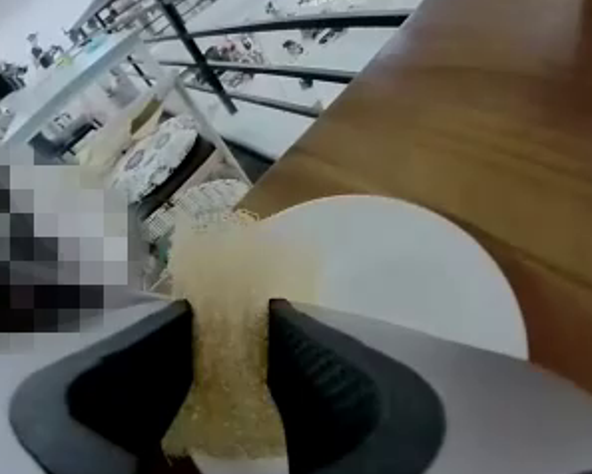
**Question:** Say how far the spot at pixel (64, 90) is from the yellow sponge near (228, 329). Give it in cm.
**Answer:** 137 cm

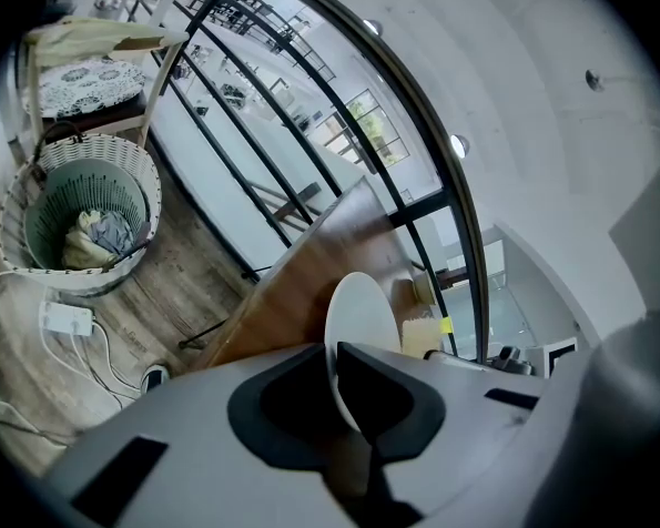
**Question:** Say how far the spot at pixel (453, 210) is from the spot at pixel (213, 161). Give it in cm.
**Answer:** 104 cm

